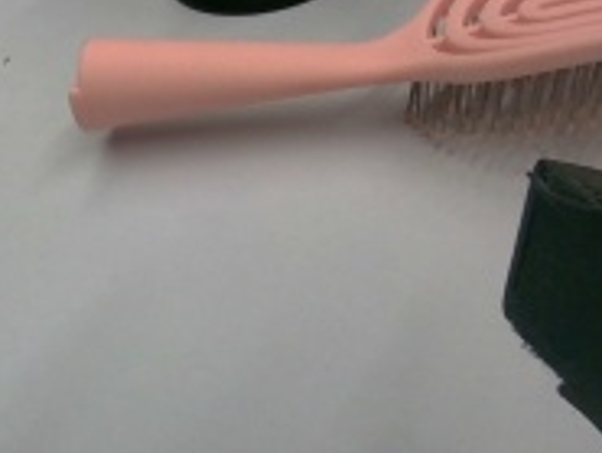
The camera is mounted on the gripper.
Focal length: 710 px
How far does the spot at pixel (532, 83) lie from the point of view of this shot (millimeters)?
About 226 millimeters.
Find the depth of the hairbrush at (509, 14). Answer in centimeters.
About 21.8 centimeters.
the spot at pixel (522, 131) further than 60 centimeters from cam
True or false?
False.
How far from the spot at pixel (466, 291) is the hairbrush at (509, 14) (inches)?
About 3.3 inches.
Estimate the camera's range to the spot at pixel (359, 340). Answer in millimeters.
About 179 millimeters.
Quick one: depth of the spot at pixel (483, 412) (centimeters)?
About 16.5 centimeters.
